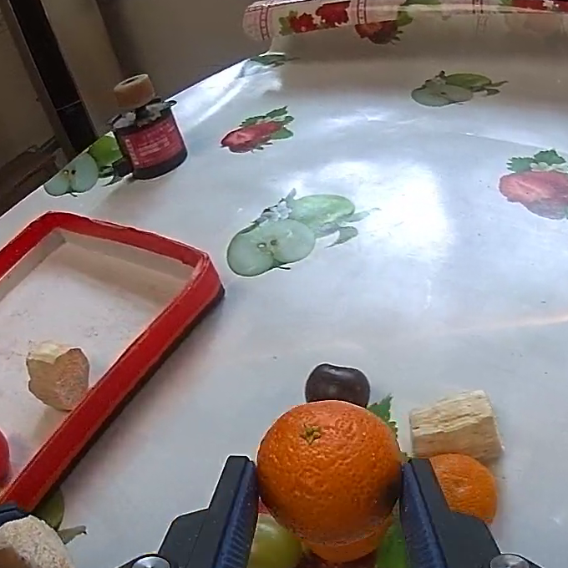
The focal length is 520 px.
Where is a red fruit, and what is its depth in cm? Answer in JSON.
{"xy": [550, 195], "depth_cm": 31.2}
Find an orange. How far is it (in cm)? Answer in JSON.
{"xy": [327, 463], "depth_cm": 11.2}
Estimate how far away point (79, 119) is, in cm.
173.4
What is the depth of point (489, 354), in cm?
23.7
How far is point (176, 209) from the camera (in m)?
0.388
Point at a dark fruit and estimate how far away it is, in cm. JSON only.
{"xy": [327, 383], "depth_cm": 21.7}
